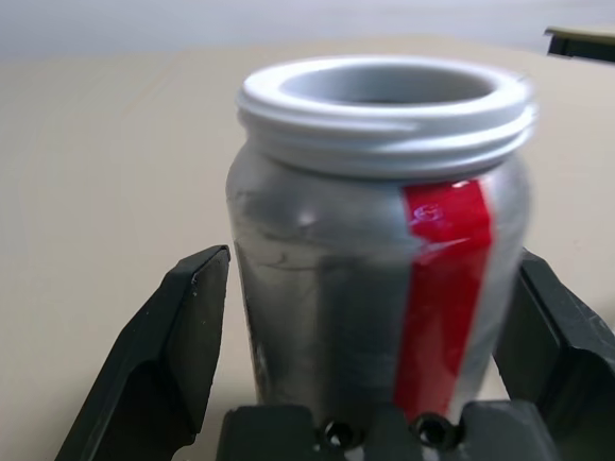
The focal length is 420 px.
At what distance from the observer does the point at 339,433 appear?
0.061 meters

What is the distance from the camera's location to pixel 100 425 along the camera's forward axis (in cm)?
6.6

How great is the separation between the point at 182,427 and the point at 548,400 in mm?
75

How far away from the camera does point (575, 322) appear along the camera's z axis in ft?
0.257

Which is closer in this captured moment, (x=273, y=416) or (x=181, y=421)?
(x=273, y=416)

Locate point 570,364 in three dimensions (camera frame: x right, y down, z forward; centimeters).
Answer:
(4.8, 2.5, 7.4)

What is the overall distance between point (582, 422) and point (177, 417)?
0.258 ft

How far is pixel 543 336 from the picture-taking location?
81mm

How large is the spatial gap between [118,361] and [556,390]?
0.271 ft

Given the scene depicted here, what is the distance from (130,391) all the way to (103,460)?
0.012 m

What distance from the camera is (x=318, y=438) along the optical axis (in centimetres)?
5.9

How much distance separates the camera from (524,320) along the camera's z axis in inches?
3.53

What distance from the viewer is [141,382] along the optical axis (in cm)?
7.8

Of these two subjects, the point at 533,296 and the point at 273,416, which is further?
the point at 533,296

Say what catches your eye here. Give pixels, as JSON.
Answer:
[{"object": "bottle", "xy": [377, 259]}]

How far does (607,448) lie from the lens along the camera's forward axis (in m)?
0.067

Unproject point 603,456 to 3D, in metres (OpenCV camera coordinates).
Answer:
(0.049, 0.037, 0.067)
